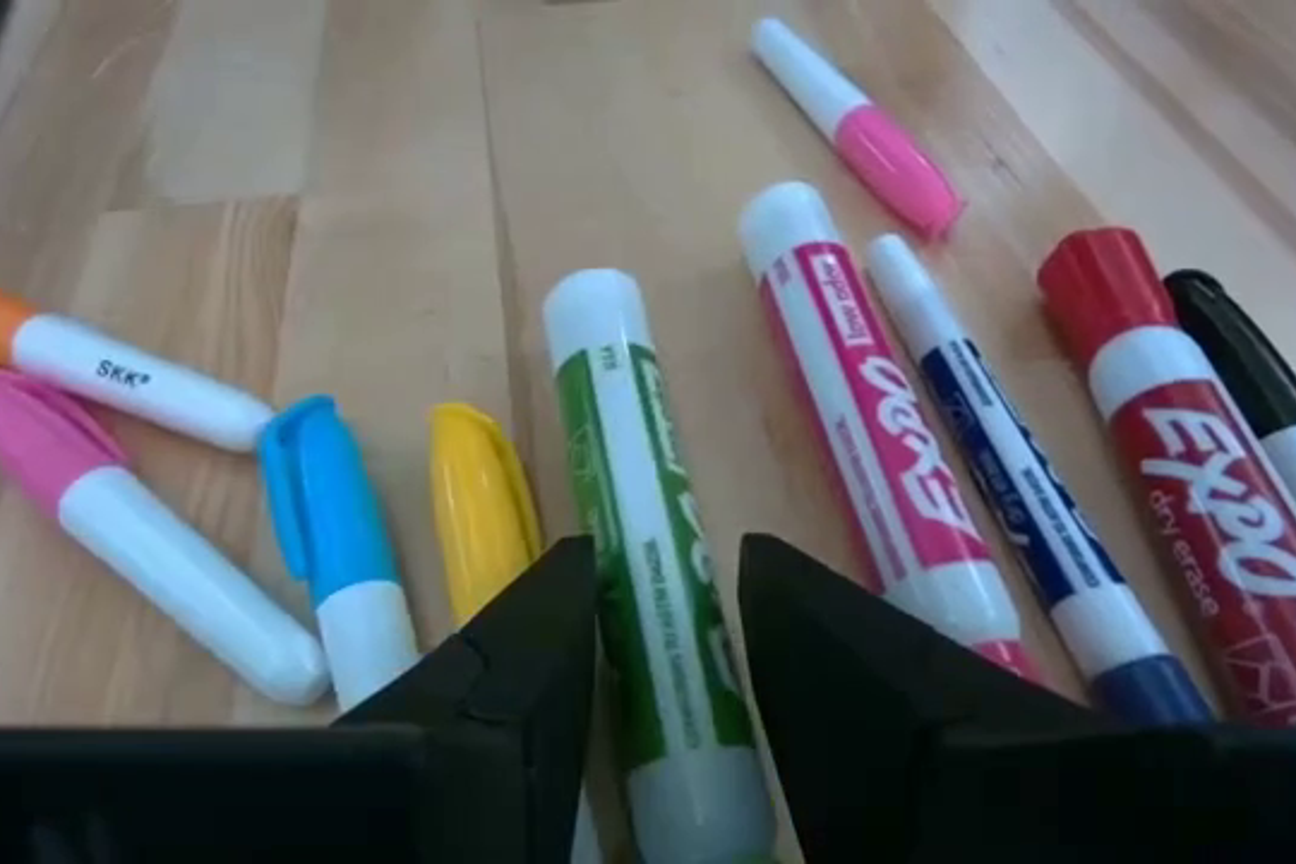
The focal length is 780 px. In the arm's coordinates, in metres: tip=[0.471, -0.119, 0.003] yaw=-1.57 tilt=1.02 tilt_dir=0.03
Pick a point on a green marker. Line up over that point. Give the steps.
Green marker: pixel (646, 601)
Going straight down, the gripper lands at: (674, 574)
Offset right in the image ≈ -0.004 m
Offset up in the image ≈ -0.007 m
Image right, in the arm's axes = (cos(yaw), sin(yaw)) = (cos(-1.57), sin(-1.57)) = (0.001, -1.000)
Image up, in the arm's axes = (-sin(yaw), cos(yaw)) = (1.000, 0.001)
Move = offset right × image right + offset up × image up = -0.004 × (0.001, -1.000) + (-0.007) × (1.000, 0.001) = (-0.007, 0.004) m
Target = tip + move = (0.471, -0.119) + (-0.007, 0.004) = (0.464, -0.115) m
Distance to move = √((-0.007)² + 0.004²) = 0.008 m
Lined up before the move (within 0.02 m)? 0.008 < 0.02, so yes
